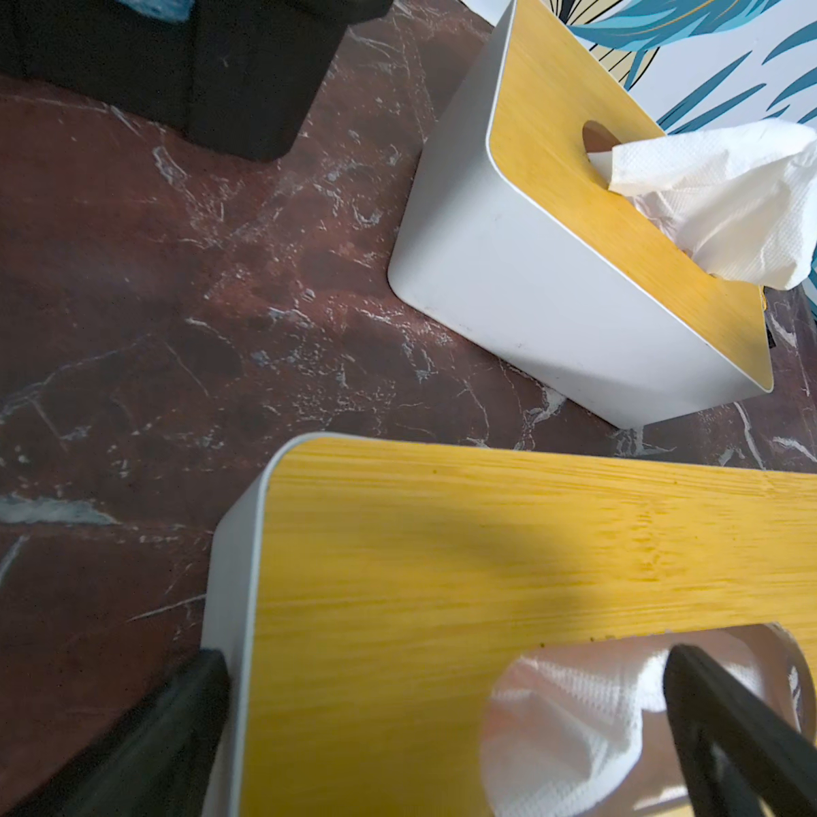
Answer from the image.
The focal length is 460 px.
Vertical misalignment, gripper frame, to the white tissue paper @ (726, 188): how much and which way?
Answer: 3.0 in up
Sideways, where's the white tissue paper @ (726, 188) compared to the fingertips?
Answer: 5.1 in right
